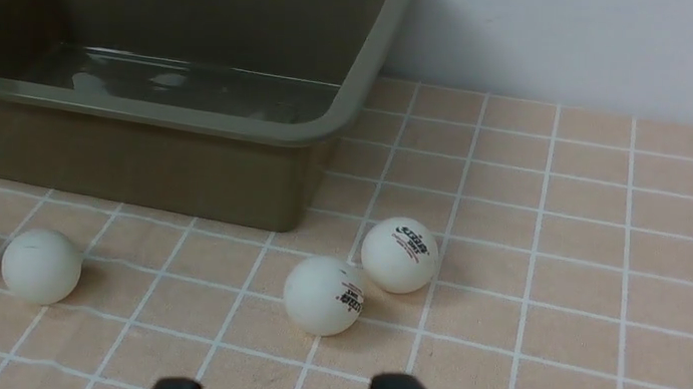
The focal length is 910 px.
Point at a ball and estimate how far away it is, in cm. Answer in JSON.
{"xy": [323, 294], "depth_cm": 44.2}
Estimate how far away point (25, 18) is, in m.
0.683
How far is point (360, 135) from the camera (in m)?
0.608
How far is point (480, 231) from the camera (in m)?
0.526
